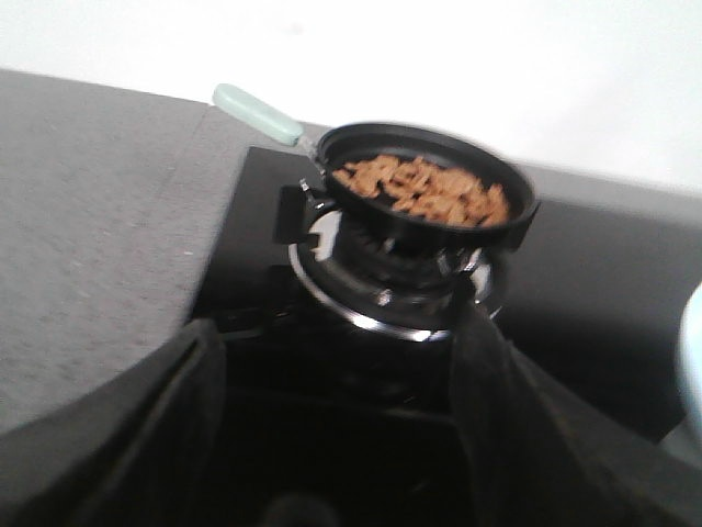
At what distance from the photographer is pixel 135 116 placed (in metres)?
0.58

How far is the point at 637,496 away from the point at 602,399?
33.8 centimetres

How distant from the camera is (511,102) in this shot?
2.144 ft

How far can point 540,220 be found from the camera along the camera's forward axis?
1.861 feet

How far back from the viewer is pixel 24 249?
14.68 inches

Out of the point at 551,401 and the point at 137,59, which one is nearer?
the point at 551,401

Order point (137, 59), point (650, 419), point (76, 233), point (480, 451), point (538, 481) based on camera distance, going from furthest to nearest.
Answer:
point (137, 59), point (76, 233), point (650, 419), point (480, 451), point (538, 481)

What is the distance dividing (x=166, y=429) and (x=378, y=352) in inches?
10.92

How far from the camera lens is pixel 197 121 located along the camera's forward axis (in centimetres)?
60.1

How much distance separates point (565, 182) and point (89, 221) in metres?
0.53

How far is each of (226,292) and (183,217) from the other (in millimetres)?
101

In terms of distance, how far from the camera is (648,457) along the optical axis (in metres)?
0.07

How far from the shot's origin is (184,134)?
567mm

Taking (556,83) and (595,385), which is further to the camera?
(556,83)

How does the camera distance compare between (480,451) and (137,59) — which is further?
(137,59)

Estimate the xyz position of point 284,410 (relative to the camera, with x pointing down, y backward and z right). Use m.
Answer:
(0.096, -0.303, -0.038)

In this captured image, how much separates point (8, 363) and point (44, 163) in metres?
0.23

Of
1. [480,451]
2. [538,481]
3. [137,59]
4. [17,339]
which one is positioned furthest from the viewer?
[137,59]

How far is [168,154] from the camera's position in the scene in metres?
0.53

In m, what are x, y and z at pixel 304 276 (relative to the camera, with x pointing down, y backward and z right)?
(0.027, -0.397, -0.035)

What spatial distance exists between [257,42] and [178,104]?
0.12m

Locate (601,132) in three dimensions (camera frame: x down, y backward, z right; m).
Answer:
(-0.134, -0.678, 0.313)

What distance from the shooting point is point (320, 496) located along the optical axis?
0.874ft
